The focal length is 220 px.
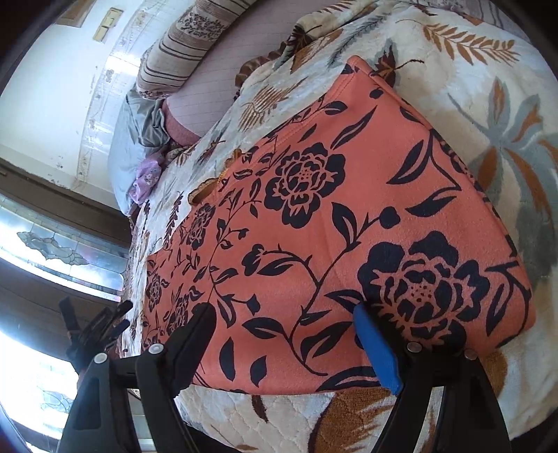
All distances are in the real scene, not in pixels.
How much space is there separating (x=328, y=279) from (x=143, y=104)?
89.3 centimetres

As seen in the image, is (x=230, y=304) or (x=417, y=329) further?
(x=230, y=304)

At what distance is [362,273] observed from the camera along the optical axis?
0.11 m

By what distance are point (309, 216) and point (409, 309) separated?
0.09 meters

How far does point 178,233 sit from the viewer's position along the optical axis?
34.4cm

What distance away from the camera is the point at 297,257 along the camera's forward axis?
0.15m

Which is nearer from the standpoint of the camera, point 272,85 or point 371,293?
point 371,293

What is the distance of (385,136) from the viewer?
0.12 m

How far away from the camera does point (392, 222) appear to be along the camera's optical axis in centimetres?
10.5

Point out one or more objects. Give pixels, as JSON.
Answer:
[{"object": "leaf-patterned blanket", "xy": [488, 104]}, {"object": "striped bolster", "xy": [185, 52]}]

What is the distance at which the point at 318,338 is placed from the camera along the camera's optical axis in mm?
115

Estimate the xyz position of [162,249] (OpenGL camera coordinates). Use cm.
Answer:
(-24.6, -1.1, -39.0)

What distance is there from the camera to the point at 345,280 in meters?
0.12

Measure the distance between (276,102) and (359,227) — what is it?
0.29m

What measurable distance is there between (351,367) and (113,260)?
1447 millimetres

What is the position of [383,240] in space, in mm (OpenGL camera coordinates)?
(54, 2, -106)

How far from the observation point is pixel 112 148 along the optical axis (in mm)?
740

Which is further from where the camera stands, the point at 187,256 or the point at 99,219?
the point at 99,219
